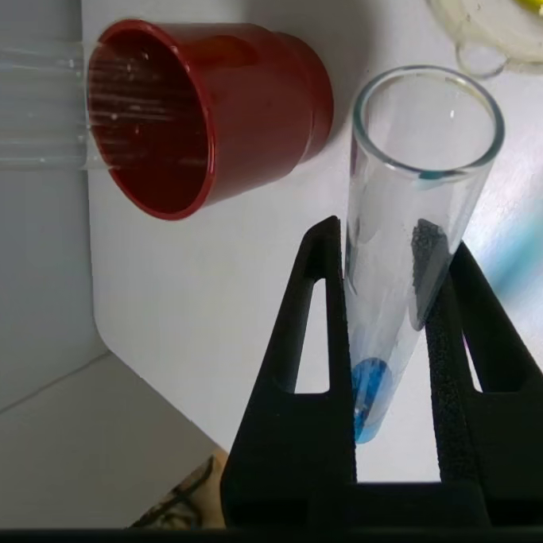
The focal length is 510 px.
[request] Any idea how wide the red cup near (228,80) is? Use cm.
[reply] Close to 7.7 cm.
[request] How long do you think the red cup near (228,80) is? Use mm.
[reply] Maybe 113 mm.
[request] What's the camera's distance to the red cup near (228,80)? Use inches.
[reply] It's about 8.0 in away.
